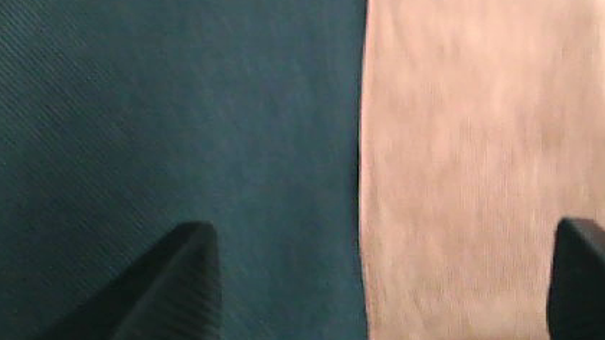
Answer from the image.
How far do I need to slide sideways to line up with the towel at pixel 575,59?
10.8 cm right, more or less.
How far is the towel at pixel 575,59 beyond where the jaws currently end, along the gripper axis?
About 26.4 cm, forward only.
